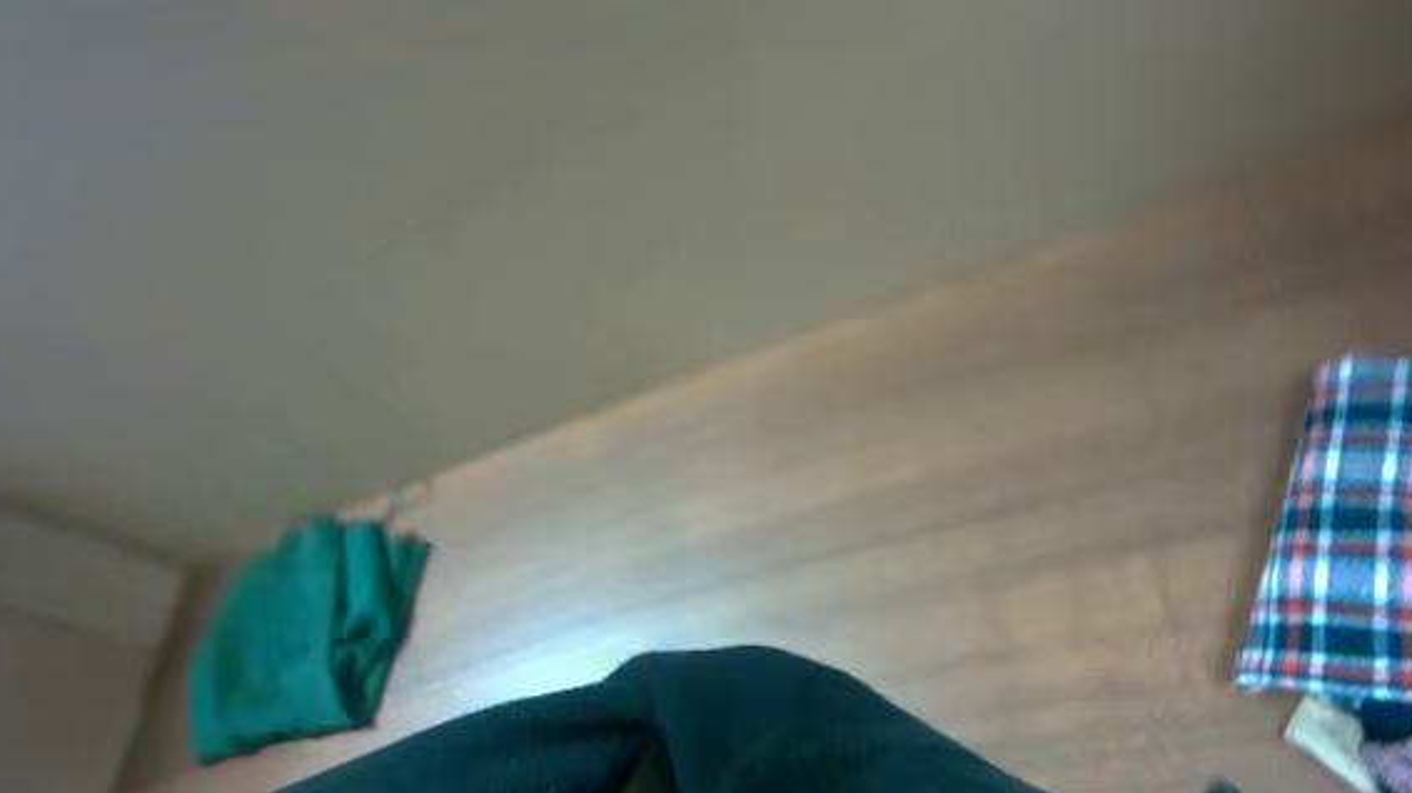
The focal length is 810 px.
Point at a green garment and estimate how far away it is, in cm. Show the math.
Position in the image: (310, 624)
Endpoints: (261, 747), (344, 525)
Apparent size = sqrt((344 - 261)**2 + (747 - 525)**2) = 237 px
Physical size ~ 23.7 cm
Depth = focal length * physical size / apparent size = 810 * 23.7 / 237 = 81.0 cm
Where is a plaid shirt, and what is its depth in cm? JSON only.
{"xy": [1398, 614], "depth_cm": 42.3}
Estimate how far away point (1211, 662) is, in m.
0.48
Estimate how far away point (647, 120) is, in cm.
54.6
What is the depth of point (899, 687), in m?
0.56
